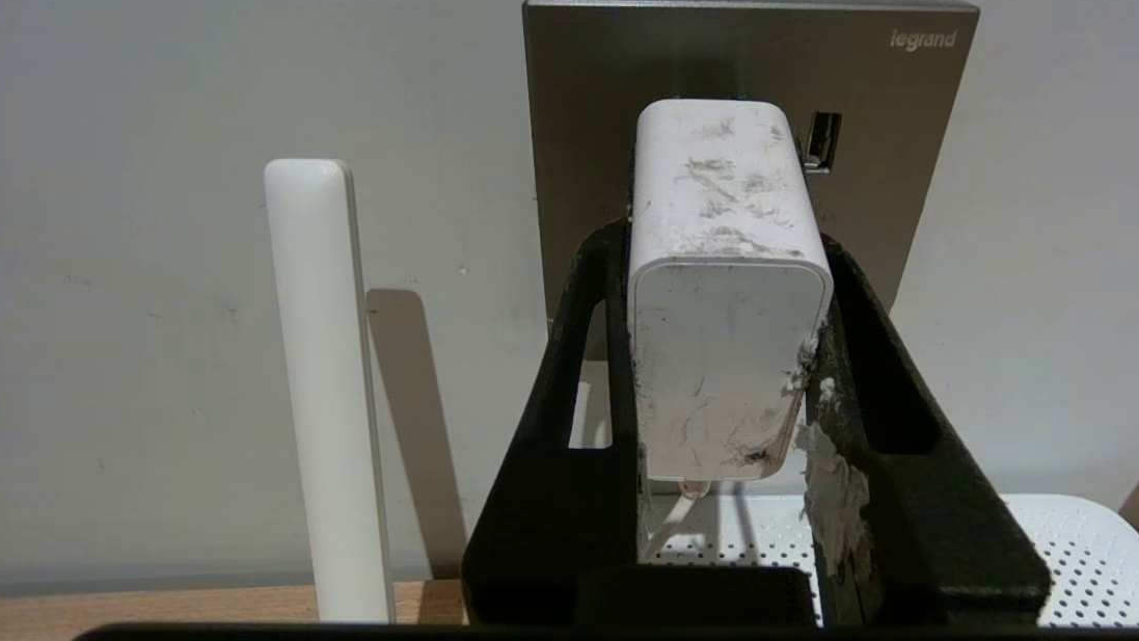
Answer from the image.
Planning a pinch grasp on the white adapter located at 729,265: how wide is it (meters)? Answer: 0.029 meters.
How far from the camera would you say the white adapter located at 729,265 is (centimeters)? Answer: 9.5 centimeters.
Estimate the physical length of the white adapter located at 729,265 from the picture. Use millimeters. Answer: 69 millimeters.
